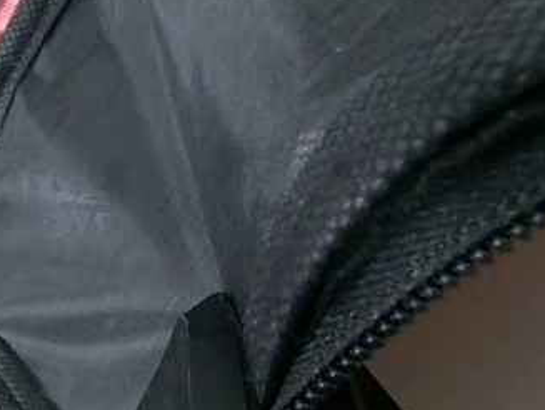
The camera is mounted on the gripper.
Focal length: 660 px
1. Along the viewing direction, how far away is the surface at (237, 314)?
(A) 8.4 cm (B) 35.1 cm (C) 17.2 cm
A
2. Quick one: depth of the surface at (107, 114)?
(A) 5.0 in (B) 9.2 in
A
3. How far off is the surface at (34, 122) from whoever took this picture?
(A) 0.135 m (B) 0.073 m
A
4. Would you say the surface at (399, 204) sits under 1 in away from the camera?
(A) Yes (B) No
B
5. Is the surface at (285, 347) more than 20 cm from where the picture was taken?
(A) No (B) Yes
A
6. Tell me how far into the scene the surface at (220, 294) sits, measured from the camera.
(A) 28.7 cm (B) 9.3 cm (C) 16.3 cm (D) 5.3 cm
B
